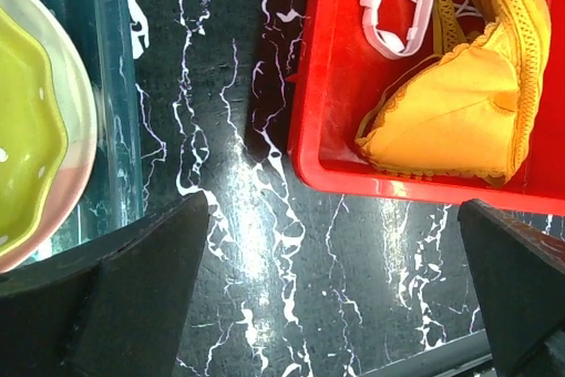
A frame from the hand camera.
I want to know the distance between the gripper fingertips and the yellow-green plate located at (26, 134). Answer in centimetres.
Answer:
About 20 cm.
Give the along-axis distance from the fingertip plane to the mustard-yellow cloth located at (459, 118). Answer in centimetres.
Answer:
About 17 cm.
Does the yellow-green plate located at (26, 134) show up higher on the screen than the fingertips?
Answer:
Yes.
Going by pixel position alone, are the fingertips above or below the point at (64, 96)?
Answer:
Below.
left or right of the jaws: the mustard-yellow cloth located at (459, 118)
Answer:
right
